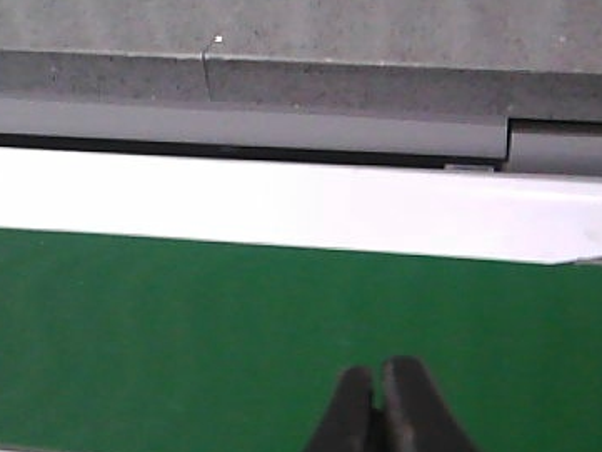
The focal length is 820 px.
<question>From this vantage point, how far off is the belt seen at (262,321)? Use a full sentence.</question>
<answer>The distance from the camera to the belt seen at (262,321) comes out to 42.5 cm.</answer>
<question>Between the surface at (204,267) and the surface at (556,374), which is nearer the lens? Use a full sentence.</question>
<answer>Between the surface at (204,267) and the surface at (556,374), the nearer to the camera turns out to be the surface at (556,374).</answer>
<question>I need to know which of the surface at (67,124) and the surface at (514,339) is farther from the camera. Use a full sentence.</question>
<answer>As for the surface at (67,124) and the surface at (514,339), the farther away is the surface at (67,124).</answer>
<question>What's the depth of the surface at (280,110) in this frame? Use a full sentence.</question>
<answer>The picture puts the surface at (280,110) at a depth of 64.5 cm.</answer>
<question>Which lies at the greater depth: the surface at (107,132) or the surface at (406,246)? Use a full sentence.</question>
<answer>When the surface at (107,132) and the surface at (406,246) are compared by camera distance, the farther is the surface at (107,132).</answer>
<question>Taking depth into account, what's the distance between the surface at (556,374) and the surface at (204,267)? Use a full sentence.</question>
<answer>The estimated distance from the surface at (204,267) to the surface at (556,374) is 19.7 cm.</answer>
